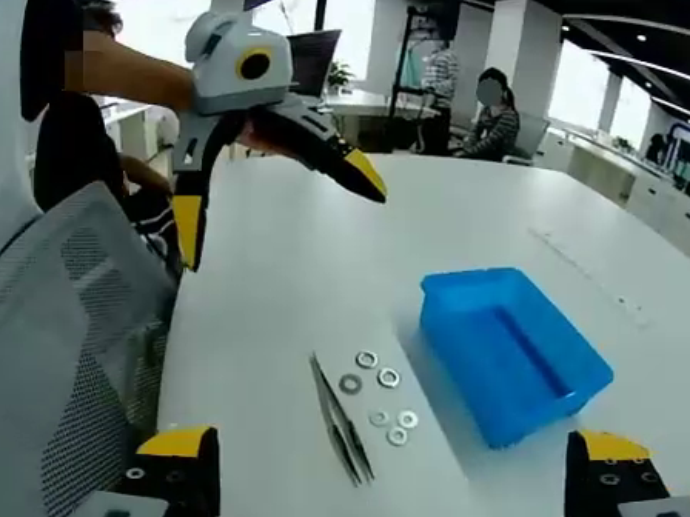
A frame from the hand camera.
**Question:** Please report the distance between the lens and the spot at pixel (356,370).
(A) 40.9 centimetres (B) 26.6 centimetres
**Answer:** B

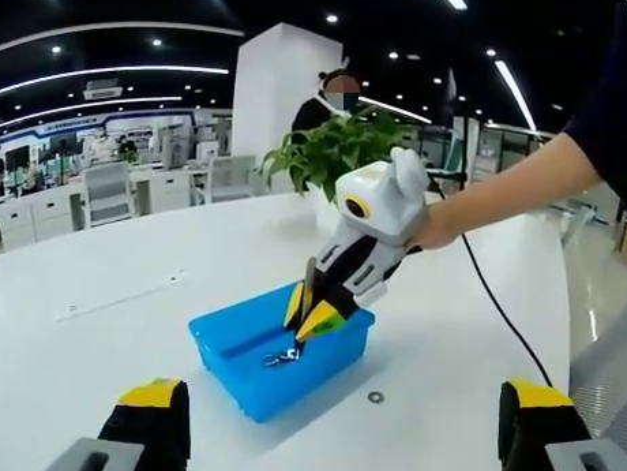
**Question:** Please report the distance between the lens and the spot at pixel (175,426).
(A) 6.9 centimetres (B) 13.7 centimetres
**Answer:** A

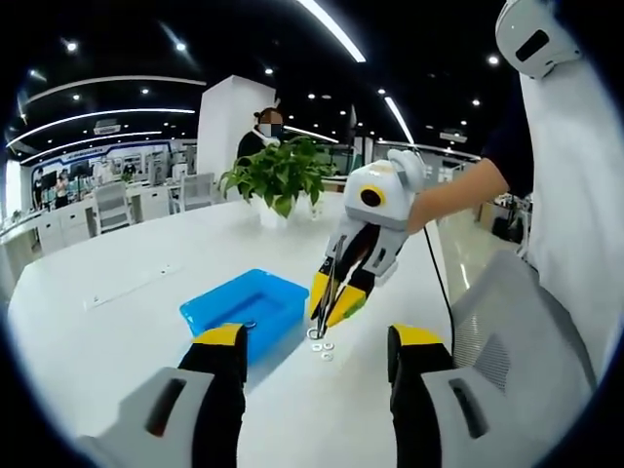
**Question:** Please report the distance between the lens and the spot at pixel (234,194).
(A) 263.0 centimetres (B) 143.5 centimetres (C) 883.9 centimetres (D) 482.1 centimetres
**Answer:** A

